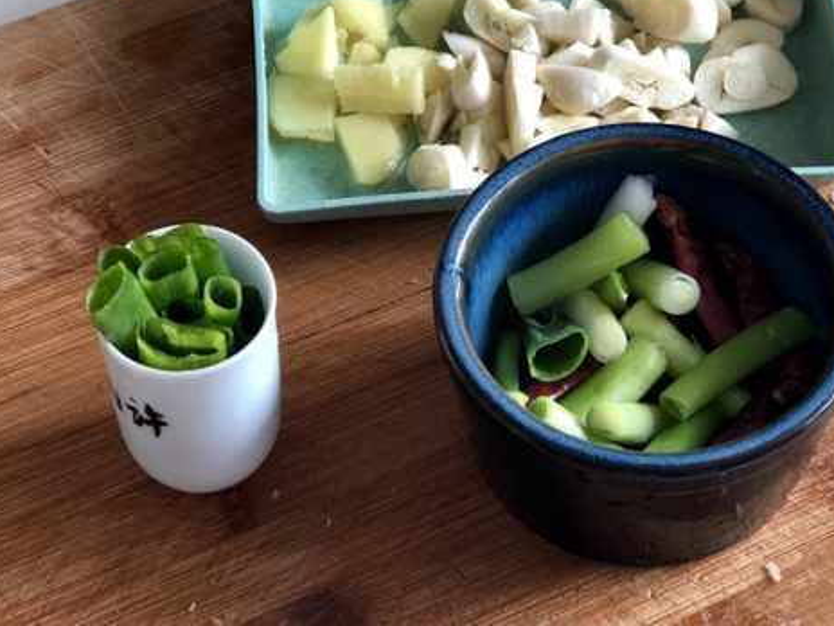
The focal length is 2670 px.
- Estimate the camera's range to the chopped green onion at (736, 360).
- 604mm
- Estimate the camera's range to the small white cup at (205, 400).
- 588mm
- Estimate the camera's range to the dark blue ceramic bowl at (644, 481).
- 562mm
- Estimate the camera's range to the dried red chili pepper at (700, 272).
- 622mm
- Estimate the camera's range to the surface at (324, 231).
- 667mm
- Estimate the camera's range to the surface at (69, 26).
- 715mm
